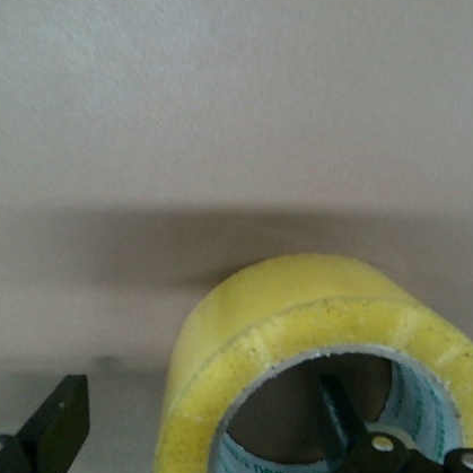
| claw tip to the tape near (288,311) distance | 2.7 in |
